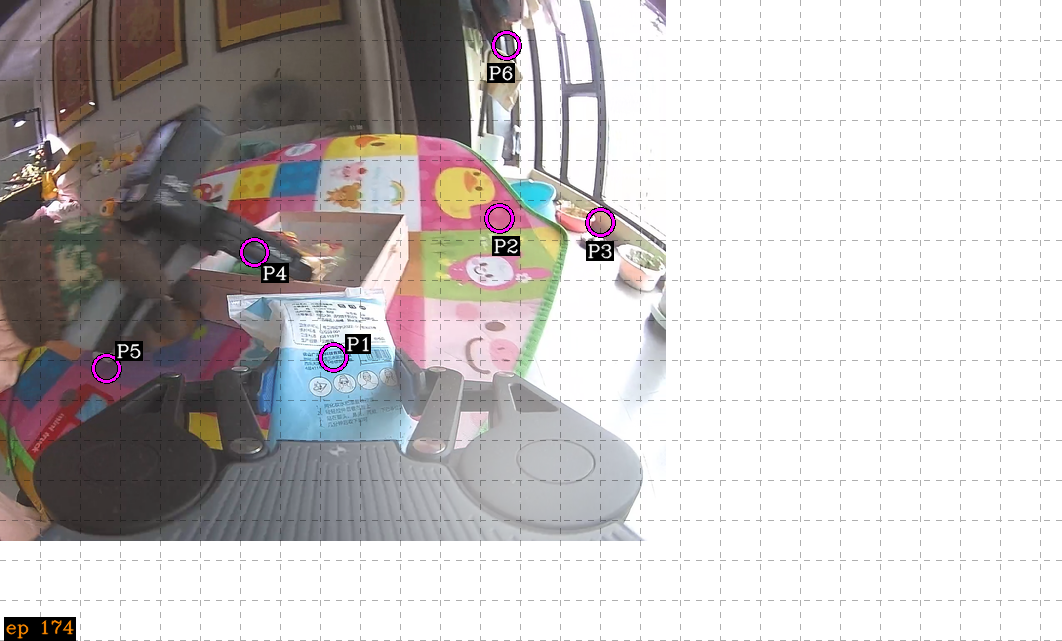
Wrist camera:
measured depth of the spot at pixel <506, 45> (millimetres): 2406
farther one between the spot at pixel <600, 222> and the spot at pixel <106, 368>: spot at pixel <600, 222>
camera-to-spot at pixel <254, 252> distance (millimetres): 212
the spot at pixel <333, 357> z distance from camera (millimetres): 118
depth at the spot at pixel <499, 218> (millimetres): 483
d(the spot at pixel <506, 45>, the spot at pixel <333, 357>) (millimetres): 4077
